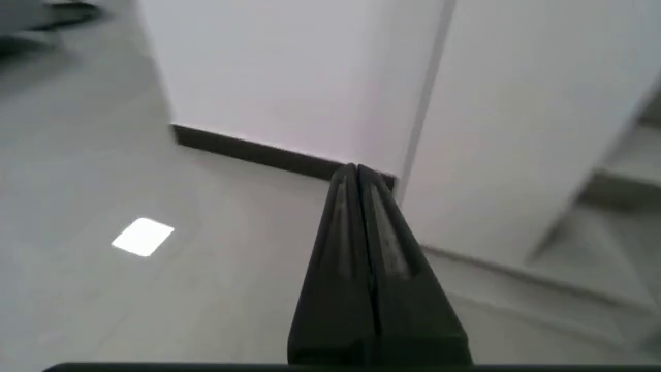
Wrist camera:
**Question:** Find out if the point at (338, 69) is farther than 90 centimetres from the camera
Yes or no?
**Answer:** no

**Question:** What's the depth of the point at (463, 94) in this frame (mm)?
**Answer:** 315 millimetres

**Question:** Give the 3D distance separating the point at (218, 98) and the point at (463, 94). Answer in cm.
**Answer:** 46.3 centimetres

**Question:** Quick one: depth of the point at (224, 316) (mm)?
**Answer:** 467 millimetres

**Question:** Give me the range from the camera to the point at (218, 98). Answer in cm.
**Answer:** 62.8 centimetres

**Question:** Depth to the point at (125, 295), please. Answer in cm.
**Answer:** 48.3 centimetres

